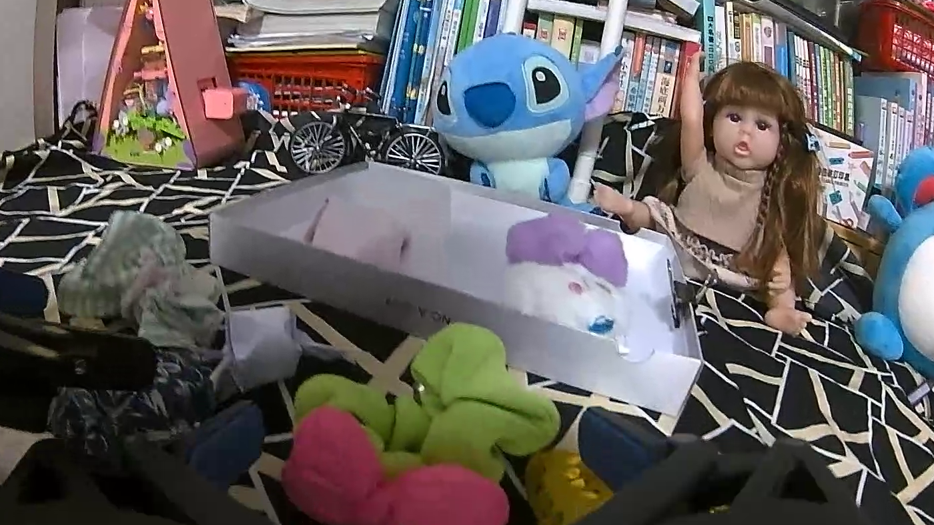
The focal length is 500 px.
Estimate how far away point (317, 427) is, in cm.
13.4
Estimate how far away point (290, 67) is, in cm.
55.6
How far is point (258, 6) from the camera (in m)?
0.530
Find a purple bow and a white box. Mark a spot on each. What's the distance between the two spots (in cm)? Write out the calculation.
Purple bow: pixel (555, 239), depth ≈ 28.8 cm
White box: pixel (473, 251), depth ≈ 38.1 cm
Difference across the image ≈ 4.0 cm
Depth difference = 38.1 - 28.8 = 9.3 cm
Straight-line distance = sqrt(difference across the image^2 + depth difference^2) = sqrt(4.0^2 + 9.3^2) = 10.1 cm
